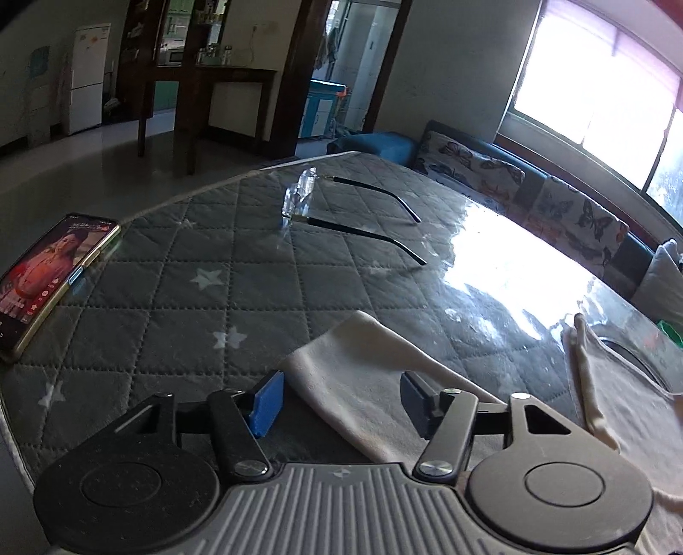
> For this image, determine the depth of the spot at pixel (430, 162). Use centimeters.
158.0
> depth from camera for the spot at pixel (290, 135)
Use centimeters.
241.0
> The spot at pixel (378, 469) or the spot at pixel (246, 162): which one is nearer the camera?
spot at pixel (378, 469)
